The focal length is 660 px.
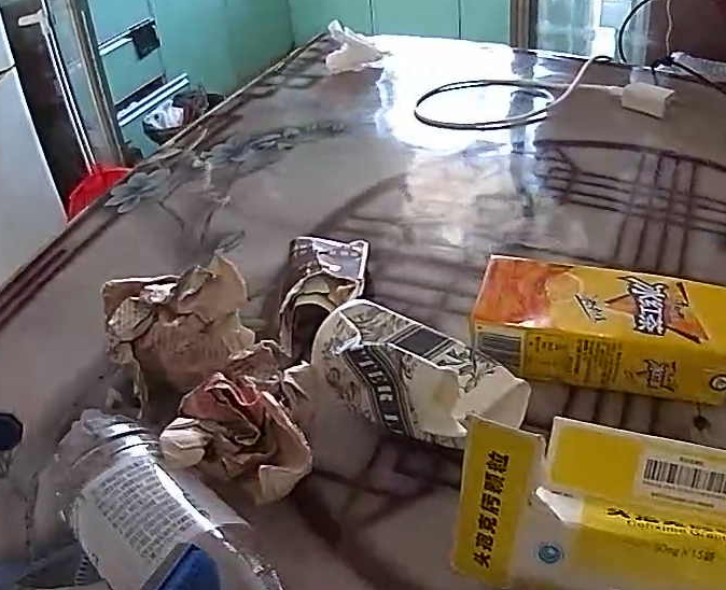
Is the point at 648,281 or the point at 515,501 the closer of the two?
the point at 515,501

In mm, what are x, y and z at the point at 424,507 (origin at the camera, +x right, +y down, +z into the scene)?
(26, 93, 280)

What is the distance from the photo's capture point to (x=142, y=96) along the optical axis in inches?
87.43

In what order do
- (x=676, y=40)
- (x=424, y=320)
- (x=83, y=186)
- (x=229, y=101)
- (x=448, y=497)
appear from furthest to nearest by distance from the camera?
(x=83, y=186) > (x=676, y=40) > (x=229, y=101) > (x=424, y=320) > (x=448, y=497)

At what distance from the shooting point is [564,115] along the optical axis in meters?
0.57

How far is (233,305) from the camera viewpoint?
0.35 metres

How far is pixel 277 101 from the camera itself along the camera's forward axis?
66.5 centimetres

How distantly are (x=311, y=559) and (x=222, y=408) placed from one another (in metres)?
0.07

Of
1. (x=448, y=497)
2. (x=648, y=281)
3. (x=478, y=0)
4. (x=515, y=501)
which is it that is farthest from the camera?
(x=478, y=0)

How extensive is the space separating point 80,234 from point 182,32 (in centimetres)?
212.7

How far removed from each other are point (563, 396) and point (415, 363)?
9.6 centimetres

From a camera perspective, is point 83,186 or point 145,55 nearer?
point 83,186

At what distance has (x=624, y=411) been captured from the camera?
304 millimetres

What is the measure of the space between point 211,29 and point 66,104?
902 millimetres

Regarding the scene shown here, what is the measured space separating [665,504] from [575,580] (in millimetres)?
49

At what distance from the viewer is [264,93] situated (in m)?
0.69

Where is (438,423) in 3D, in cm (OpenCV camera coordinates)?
(3.1, 5.3, 26.7)

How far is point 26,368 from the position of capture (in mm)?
395

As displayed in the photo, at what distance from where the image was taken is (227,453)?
0.898ft

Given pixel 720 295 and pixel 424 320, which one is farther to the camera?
pixel 424 320

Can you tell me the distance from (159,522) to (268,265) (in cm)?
23.6

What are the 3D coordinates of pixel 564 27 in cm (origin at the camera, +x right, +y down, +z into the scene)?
(36.5, -52.5, 116.3)

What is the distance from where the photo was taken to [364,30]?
2852 millimetres
